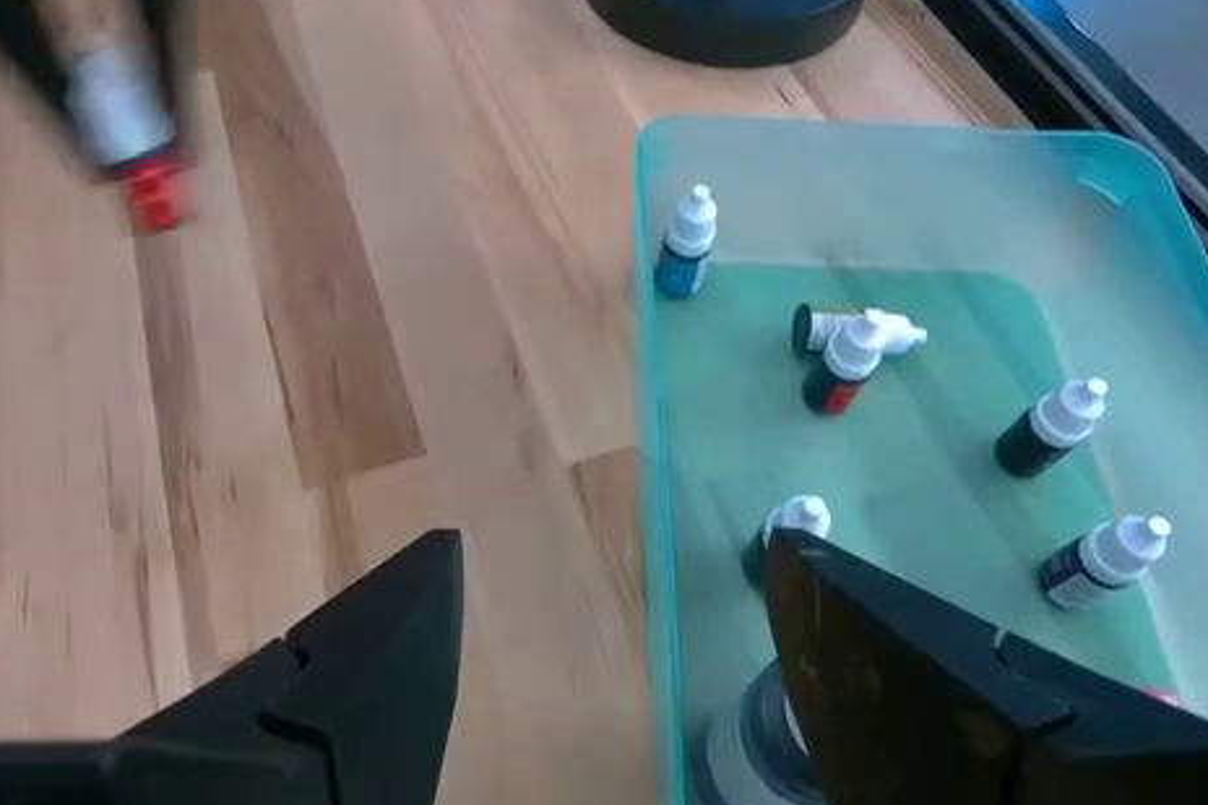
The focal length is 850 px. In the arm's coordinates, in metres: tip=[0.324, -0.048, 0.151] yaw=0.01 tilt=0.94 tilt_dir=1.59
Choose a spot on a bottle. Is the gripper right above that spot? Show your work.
Bottle: at (1107, 558)
Spot straight below the gripper: (584, 788)
Gap right in the picture: about 0.157 m
Gap up in the picture: about 0.060 m
Picture right, in the arm's axes = (cos(yaw), sin(yaw)) = (cos(0.01), sin(0.01)) = (1.000, 0.010)
Picture up, in the arm's axes = (-sin(yaw), cos(yaw)) = (-0.010, 1.000)
Move = gap right * picture right + gap up * picture up = 0.157 * (1.000, 0.010) + 0.060 * (-0.010, 1.000) = (0.156, 0.062) m
Goal = tip + move = (0.324, -0.048) + (0.156, 0.062) = (0.480, 0.014) m
Length of the move = sqrt(0.156^2 + 0.062^2) = 0.168 m
Lined up (within 0.02 m)? 0.168 >= 0.02, so no
